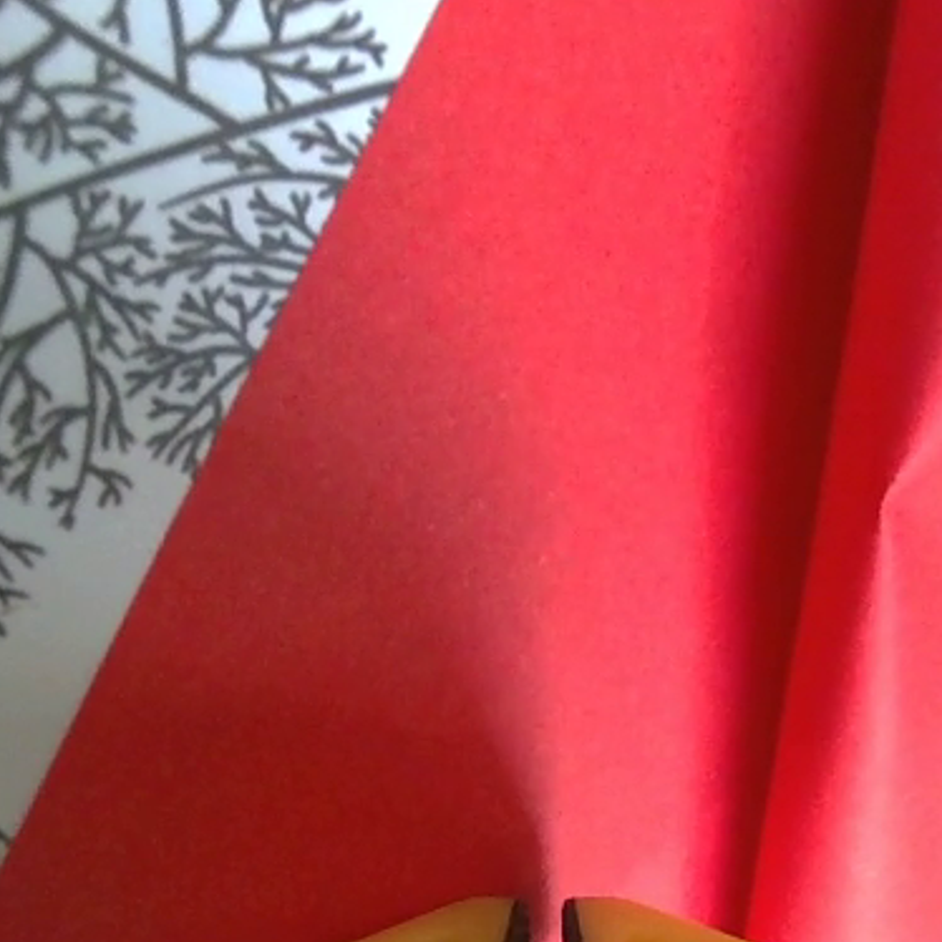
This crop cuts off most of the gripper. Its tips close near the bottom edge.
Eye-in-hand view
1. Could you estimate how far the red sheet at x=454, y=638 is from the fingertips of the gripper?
It measures 34 millimeters.
